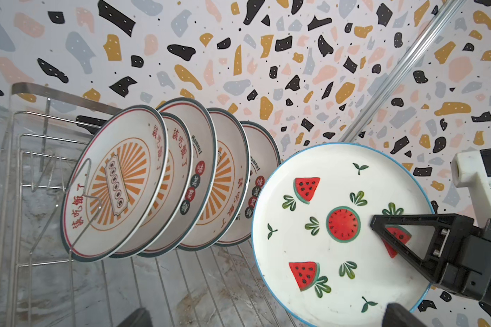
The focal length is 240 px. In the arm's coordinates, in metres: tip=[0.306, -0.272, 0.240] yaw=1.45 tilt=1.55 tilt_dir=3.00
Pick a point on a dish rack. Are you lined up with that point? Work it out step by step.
Dish rack: pixel (49, 302)
Going straight down, the gripper lands: below the image
Offset right in the image ~ -0.120 m
Offset up in the image ~ 0.108 m
Image right, in the arm's axes = (cos(yaw), sin(yaw)) = (cos(1.45), sin(1.45)) = (0.121, 0.993)
Image up, in the arm's axes = (-sin(yaw), cos(yaw)) = (-0.993, 0.121)
Move = offset right * image right + offset up * image up = -0.120 * (0.121, 0.993) + 0.108 * (-0.993, 0.121) = (-0.122, -0.106) m
New position = tip + move = (0.306, -0.272) + (-0.122, -0.106) = (0.184, -0.378) m
Length of the move = sqrt((-0.122)**2 + (-0.106)**2) = 0.162 m
Lined up (within 0.02 m)? 0.162 >= 0.02, so no
